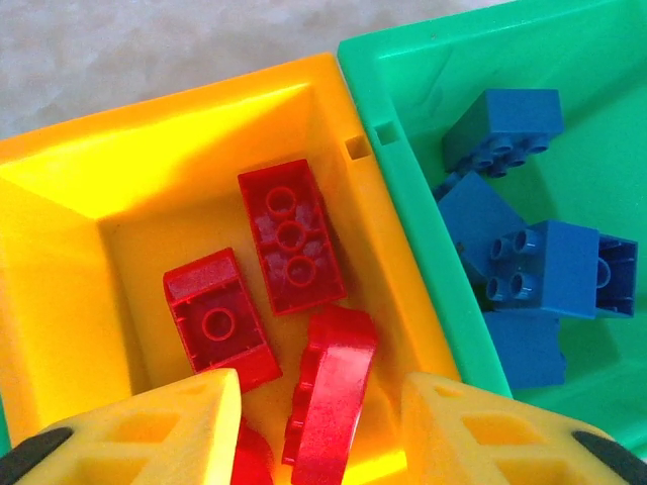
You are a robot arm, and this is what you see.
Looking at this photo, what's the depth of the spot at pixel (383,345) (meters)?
~0.153 m
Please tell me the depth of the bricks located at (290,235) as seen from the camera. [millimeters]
~174 mm
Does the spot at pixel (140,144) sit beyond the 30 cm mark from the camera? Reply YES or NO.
NO
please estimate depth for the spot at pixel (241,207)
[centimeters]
~19.4 cm
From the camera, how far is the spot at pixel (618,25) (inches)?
~5.8 in
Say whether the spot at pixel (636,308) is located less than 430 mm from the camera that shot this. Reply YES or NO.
YES
